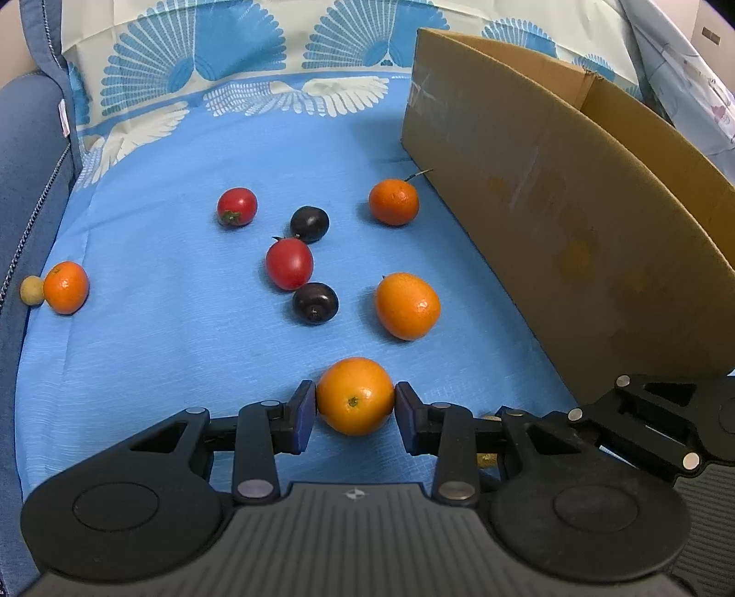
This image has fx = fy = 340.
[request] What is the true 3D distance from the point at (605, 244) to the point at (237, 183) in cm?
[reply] About 28.8 centimetres, straight-line.
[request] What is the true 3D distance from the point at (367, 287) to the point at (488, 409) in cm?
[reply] About 11.2 centimetres, straight-line.
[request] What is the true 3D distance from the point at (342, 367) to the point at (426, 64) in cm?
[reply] About 27.6 centimetres, straight-line.
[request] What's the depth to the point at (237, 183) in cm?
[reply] About 28.3 centimetres.
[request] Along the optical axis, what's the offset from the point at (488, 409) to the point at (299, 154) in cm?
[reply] The point at (299, 154) is farther by 13.1 centimetres.
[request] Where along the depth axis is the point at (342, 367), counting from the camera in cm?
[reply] Somewhere near 14.7 centimetres.
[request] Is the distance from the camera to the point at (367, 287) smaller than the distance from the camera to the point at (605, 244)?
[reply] No.
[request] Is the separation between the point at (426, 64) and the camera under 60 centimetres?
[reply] Yes.
